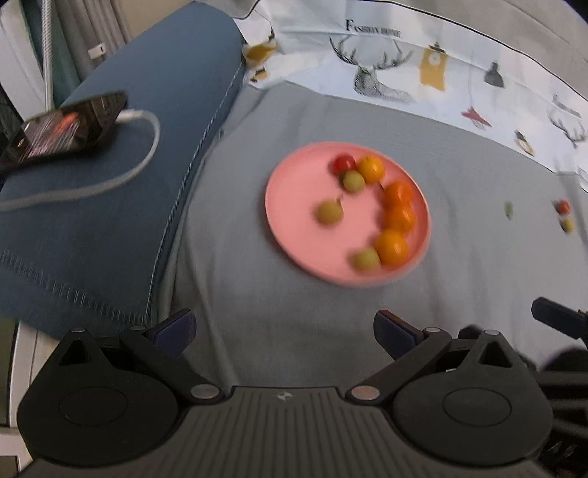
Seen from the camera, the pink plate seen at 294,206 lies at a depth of 0.32 meters.
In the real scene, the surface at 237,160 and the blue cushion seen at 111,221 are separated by 0.20 meters, point to point.
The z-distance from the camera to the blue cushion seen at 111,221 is 0.19 meters.
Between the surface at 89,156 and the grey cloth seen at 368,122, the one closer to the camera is the surface at 89,156.
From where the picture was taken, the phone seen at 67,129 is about 0.17 meters away.
